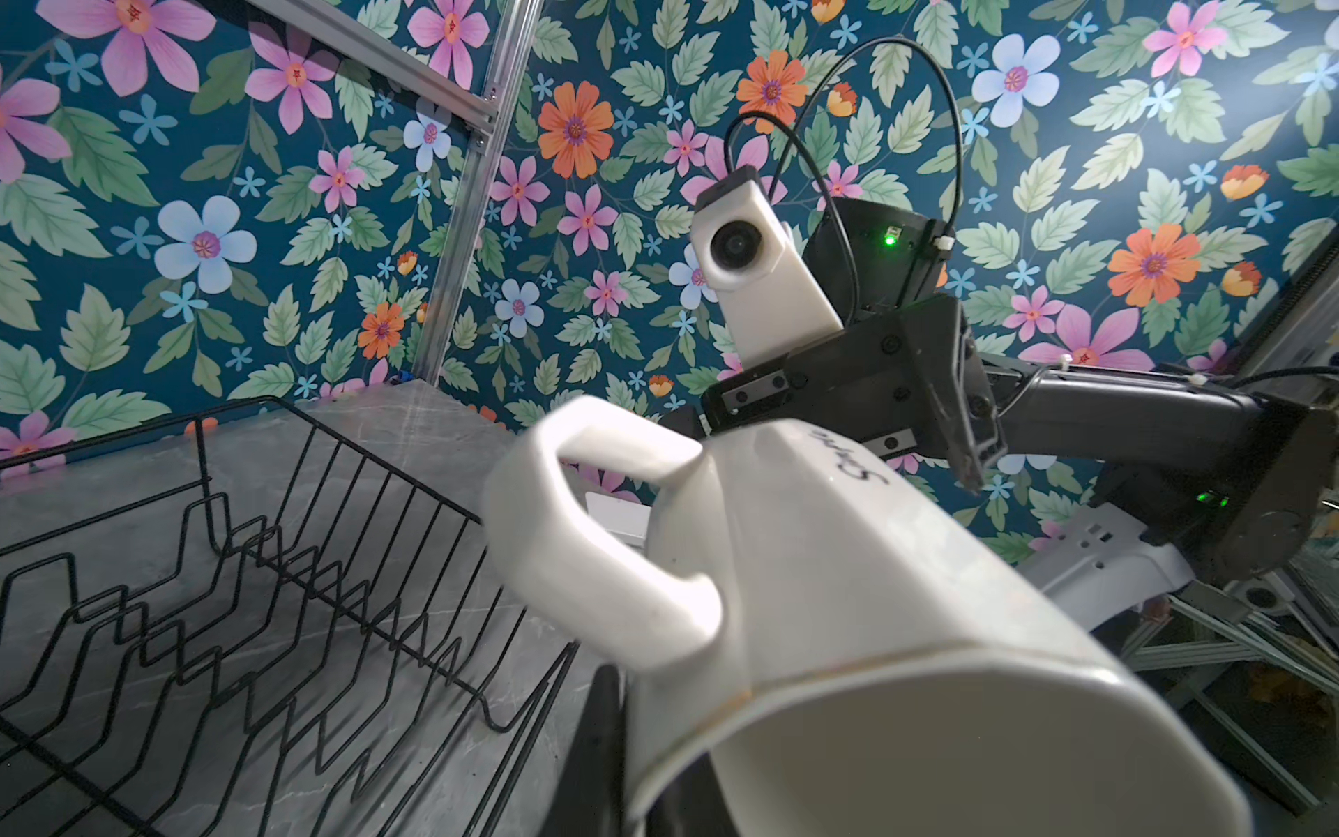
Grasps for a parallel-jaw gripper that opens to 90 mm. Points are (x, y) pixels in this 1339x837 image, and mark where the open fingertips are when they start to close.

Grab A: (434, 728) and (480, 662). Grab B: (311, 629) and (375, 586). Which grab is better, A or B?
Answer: B

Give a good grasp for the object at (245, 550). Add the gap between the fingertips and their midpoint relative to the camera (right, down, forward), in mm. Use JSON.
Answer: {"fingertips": [[324, 636], [379, 592]], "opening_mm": 56, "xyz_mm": [-240, 147, 390]}

